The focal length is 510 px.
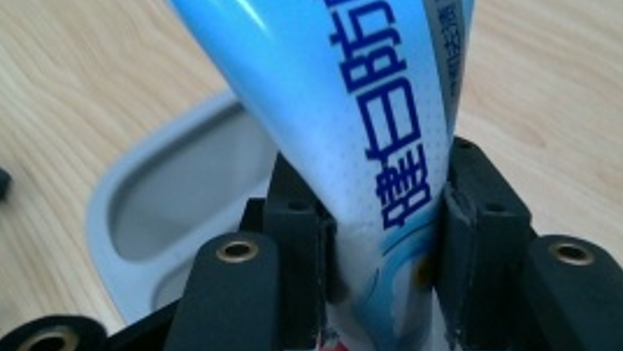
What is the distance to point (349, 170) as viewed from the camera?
7.8 cm

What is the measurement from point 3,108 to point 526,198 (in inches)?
12.15

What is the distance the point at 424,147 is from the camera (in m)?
0.080

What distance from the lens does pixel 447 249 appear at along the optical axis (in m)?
0.085

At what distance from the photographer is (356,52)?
0.238 feet

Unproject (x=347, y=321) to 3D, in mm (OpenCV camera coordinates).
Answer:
(6, 25, 88)

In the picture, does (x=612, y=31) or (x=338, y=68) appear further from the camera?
(x=612, y=31)

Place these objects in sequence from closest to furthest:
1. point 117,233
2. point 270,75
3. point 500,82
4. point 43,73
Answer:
point 270,75 → point 117,233 → point 500,82 → point 43,73

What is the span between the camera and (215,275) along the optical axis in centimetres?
6.9

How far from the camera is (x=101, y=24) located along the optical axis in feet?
1.145

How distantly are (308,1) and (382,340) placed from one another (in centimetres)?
5.8

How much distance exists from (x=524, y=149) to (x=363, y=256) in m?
0.203

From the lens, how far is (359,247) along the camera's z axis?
0.083m

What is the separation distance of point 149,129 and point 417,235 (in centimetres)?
23.9

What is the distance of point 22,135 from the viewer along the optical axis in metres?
0.303

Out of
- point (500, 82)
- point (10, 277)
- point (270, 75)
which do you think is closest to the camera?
point (270, 75)

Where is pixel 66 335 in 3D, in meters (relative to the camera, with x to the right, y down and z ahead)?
(-0.029, 0.019, 0.062)

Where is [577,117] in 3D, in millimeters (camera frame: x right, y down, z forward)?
(143, -31, 263)

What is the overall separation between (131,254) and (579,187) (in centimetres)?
21.0

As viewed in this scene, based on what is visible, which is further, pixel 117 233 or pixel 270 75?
pixel 117 233

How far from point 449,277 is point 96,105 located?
27.7cm

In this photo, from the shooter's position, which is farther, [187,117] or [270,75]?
[187,117]

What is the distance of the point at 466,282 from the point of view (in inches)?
3.11
